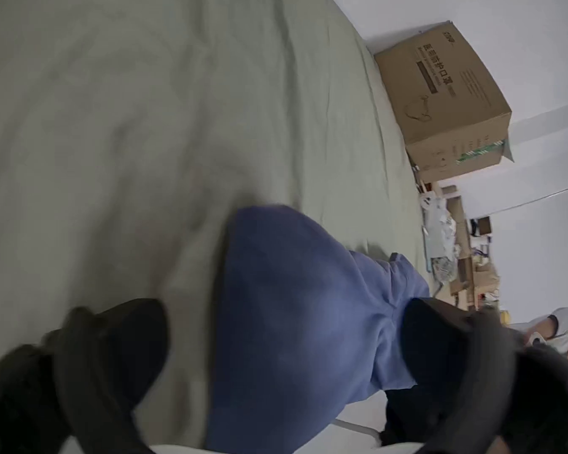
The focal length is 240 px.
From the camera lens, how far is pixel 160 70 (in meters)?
0.117

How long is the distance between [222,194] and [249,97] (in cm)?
9.5

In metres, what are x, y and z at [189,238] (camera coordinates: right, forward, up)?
(-0.051, 0.124, -0.007)

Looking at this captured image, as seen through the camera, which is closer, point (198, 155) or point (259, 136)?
point (198, 155)

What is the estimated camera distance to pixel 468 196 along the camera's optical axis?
237.2cm

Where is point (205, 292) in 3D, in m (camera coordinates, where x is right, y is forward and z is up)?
(-0.043, 0.125, -0.037)

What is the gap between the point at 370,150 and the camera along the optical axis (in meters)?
0.413

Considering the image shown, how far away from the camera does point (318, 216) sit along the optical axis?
0.225m

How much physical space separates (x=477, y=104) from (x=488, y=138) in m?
0.180

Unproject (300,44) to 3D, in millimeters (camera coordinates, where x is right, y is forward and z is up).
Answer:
(24, 278, 262)

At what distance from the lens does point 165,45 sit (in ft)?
0.394

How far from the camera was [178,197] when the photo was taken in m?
0.122

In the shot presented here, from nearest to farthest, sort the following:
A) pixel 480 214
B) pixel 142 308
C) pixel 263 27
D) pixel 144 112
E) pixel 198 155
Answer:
pixel 142 308 < pixel 144 112 < pixel 198 155 < pixel 263 27 < pixel 480 214

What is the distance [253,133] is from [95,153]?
0.118 meters

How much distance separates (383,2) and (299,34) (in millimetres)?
907

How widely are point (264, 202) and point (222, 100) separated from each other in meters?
0.083

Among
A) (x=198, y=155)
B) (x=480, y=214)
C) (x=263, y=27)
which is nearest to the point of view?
(x=198, y=155)

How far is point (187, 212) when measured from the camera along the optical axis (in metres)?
0.125

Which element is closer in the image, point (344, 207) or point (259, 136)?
point (259, 136)

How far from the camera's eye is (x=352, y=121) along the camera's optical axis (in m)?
0.365

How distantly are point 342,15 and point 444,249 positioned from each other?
3.454 feet

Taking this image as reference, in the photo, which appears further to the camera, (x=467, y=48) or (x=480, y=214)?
(x=480, y=214)

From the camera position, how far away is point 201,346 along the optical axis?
0.117m
